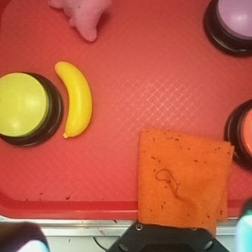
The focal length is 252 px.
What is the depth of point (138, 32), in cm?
31.0
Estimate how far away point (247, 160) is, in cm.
27.7
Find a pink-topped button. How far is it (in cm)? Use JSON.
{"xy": [245, 14], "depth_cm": 27.9}
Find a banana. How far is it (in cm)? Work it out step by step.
Position in the image: (76, 100)
Edge pixels: (71, 64), (80, 134)
Size in the image = sqrt((80 - 71)^2 + (134 - 64)^2) = 71 px
True size ≈ 8.1 cm
Distance from the camera = focal length * true size / size in the image = 252 * 8.1 / 71 = 28.7 cm
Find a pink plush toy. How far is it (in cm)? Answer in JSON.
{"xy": [81, 5], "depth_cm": 26.8}
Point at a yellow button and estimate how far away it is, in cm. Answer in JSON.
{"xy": [21, 108], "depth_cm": 26.2}
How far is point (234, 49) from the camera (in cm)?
30.1
